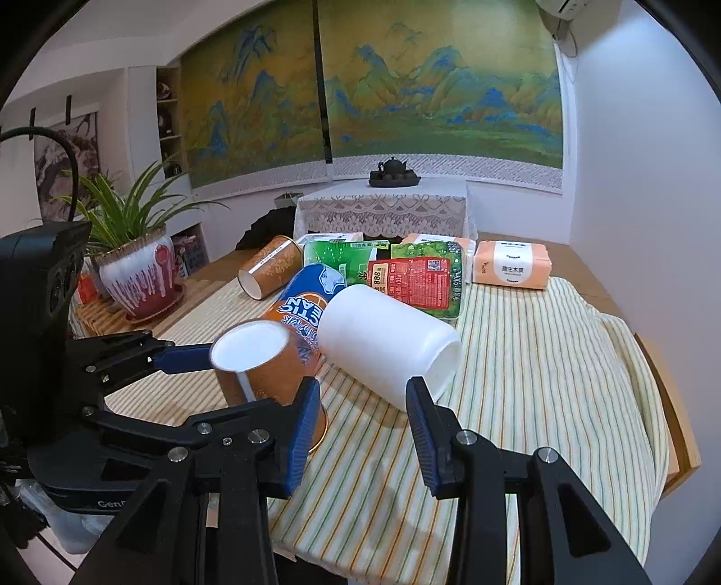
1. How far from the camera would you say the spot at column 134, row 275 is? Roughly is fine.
roughly 339 millimeters
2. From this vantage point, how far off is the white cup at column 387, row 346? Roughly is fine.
roughly 183 millimeters
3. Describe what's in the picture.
A black gripper reaches over a striped table holding cups, a can, a white container and colorful packages, with a potted plant and landscape paintings behind.
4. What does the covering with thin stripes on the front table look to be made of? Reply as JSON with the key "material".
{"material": "fabric"}
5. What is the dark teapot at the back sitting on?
a dark tray on the lace-covered table
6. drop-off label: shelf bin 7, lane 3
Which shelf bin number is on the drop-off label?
bin 7
